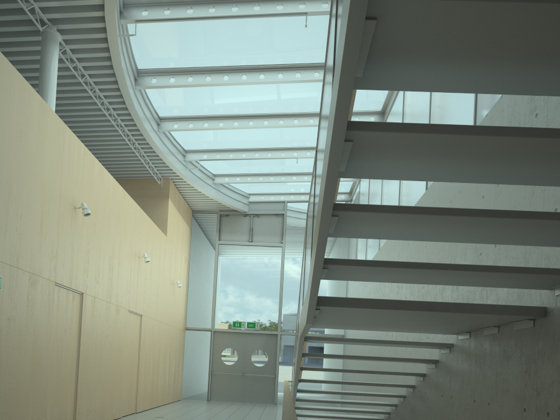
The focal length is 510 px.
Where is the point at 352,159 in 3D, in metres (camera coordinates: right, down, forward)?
(0.31, -0.20, 2.37)

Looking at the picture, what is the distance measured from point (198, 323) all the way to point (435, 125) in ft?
44.9

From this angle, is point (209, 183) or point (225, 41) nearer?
point (225, 41)

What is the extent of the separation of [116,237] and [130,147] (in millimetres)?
2904

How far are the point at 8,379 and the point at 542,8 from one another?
565 cm

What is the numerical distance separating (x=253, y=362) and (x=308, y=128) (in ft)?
22.4

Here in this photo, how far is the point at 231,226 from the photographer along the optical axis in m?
15.9

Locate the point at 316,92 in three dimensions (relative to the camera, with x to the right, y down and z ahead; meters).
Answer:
(0.65, -2.03, 10.34)

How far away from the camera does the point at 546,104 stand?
388cm

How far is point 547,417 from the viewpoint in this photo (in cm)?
309

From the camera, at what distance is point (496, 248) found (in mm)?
4357

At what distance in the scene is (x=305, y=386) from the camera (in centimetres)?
1439

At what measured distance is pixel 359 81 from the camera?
82.9 inches

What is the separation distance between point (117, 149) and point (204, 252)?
5.02 m

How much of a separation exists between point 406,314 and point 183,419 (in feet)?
22.9

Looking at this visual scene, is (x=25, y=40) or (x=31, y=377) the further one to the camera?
(x=25, y=40)

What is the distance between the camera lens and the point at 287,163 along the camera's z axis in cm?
1374

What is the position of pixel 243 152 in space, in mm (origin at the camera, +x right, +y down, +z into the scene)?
(-846, -1264, 12801)

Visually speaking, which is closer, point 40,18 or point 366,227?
point 366,227

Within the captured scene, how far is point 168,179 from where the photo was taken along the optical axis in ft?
43.0

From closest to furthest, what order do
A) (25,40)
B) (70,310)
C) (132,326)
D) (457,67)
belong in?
(457,67), (70,310), (25,40), (132,326)

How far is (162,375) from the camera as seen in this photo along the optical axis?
1198 cm

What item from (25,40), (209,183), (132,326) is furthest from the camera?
(209,183)
